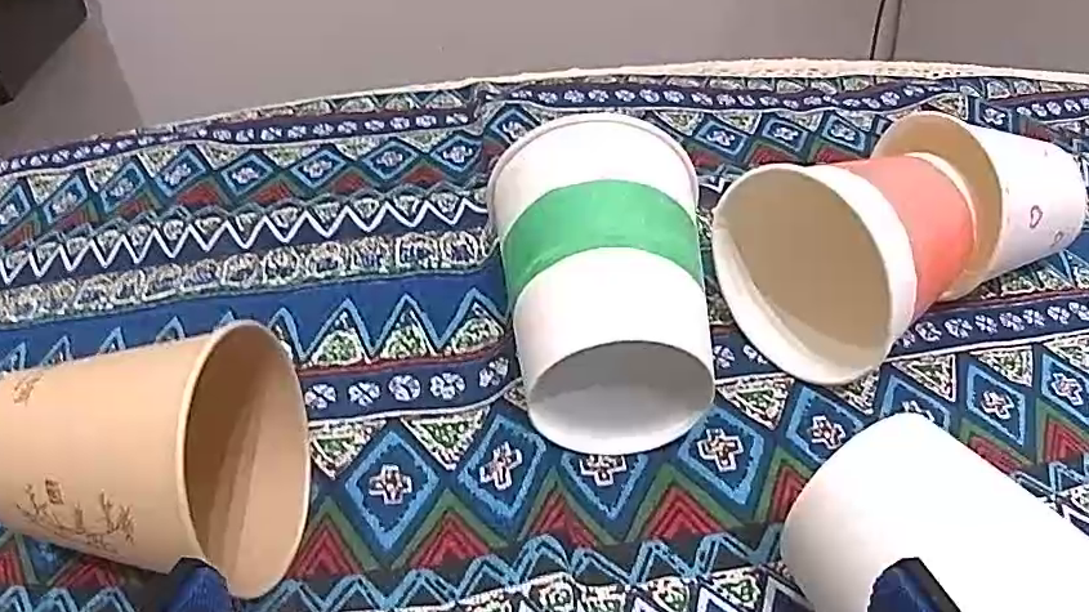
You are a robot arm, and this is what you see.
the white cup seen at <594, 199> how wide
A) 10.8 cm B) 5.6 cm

B

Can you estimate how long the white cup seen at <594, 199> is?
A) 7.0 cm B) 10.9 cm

B

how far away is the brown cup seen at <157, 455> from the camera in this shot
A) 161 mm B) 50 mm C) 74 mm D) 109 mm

A

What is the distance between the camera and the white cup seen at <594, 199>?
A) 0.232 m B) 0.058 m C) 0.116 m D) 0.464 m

A

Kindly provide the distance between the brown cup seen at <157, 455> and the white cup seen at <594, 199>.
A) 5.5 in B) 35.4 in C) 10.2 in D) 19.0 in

A

